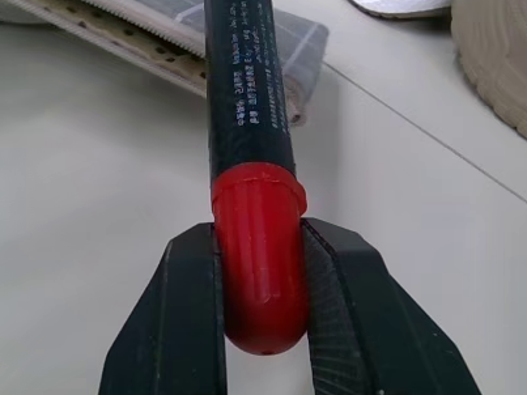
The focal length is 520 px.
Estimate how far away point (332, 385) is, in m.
0.072
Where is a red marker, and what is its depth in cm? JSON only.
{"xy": [259, 203], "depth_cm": 9.5}
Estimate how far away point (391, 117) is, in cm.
28.0
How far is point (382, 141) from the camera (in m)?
0.261
